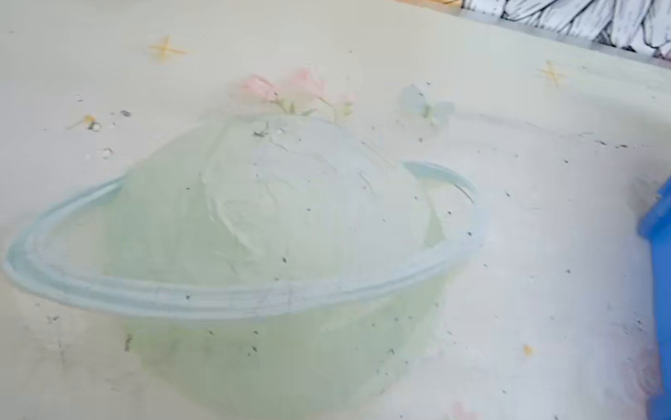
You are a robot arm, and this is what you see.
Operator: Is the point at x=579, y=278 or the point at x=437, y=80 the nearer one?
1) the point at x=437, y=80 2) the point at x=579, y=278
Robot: 2
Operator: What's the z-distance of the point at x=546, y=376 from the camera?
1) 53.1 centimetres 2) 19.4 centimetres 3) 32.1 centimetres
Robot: 3
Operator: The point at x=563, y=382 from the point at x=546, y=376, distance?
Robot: 1.1 centimetres
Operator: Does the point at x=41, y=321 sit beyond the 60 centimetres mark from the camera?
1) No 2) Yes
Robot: 1
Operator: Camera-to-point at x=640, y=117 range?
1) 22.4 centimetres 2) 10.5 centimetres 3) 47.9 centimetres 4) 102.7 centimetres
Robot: 3
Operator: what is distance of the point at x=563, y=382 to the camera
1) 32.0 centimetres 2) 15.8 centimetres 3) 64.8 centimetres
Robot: 1
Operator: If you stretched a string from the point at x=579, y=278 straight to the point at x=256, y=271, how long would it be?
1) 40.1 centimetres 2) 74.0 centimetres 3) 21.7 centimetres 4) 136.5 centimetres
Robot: 3
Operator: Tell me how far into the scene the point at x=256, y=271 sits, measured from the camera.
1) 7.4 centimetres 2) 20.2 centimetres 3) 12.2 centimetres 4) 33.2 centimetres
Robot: 4
